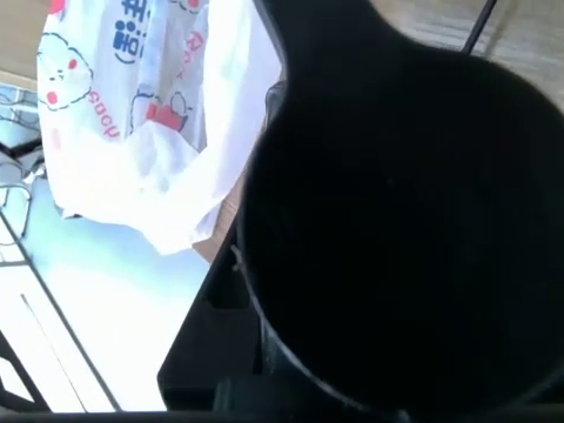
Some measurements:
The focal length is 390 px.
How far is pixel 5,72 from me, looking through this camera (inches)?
23.9
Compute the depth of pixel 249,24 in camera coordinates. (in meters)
0.226
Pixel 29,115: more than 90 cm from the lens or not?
Yes.
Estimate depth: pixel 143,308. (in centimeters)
159.5
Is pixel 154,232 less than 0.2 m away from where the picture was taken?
No.
